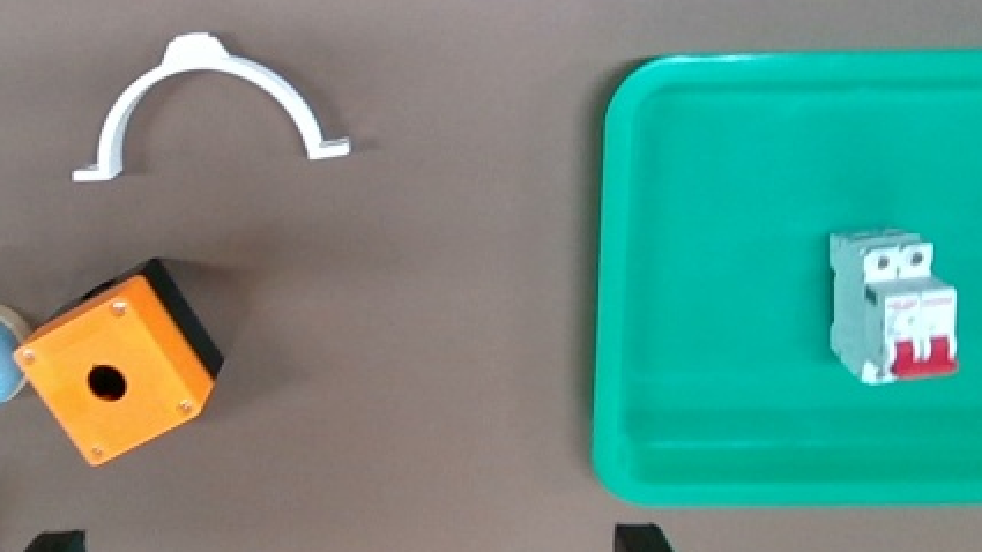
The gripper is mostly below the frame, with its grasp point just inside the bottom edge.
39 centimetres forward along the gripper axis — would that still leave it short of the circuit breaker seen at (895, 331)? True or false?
False

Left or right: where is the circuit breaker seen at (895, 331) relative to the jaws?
Right

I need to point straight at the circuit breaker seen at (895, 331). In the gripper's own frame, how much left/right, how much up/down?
Right 25.8 centimetres and down 3.0 centimetres

